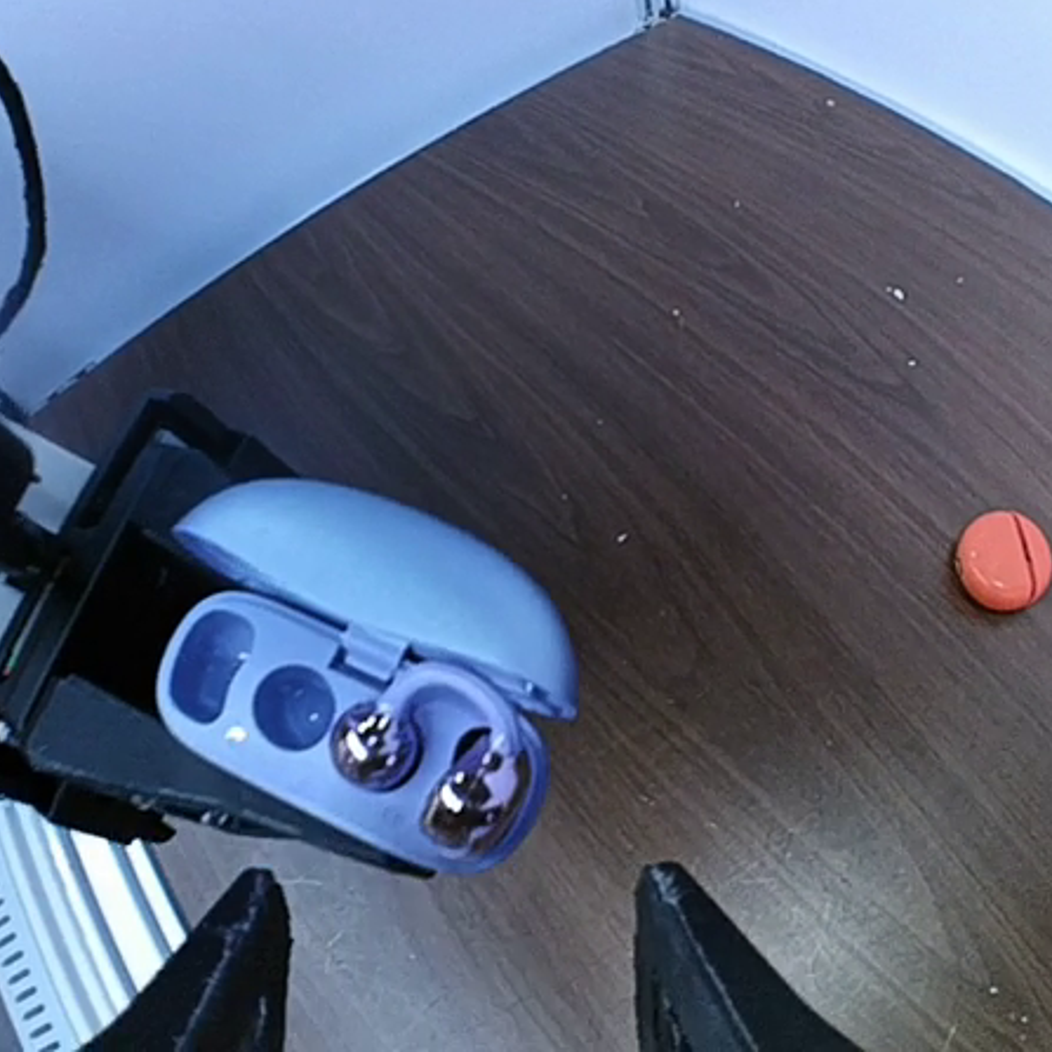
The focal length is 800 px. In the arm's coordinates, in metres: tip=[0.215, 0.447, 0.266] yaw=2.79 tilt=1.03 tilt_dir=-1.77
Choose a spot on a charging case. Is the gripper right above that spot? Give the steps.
Charging case: pixel (373, 629)
Spot straight below the gripper: (608, 942)
Gap right in the image ≈ -0.006 m
Gap up in the image ≈ 0.034 m
Image right, in the arm's axes = (cos(yaw), sin(yaw)) = (cos(2.79), sin(2.79)) = (-0.939, 0.344)
Image up, in the arm's axes = (-sin(yaw), cos(yaw)) = (-0.344, -0.939)
Move = gap right · image right + gap up · image up = -0.006 · (-0.939, 0.344) + 0.034 · (-0.344, -0.939) = (-0.006, -0.034) m
Target = tip + move = (0.215, 0.447) + (-0.006, -0.034) = (0.209, 0.413) m
Distance to move = √((-0.006)² + (-0.034)²) = 0.035 m
Lined up (within 0.02 m)? 0.035 ≥ 0.02, so no
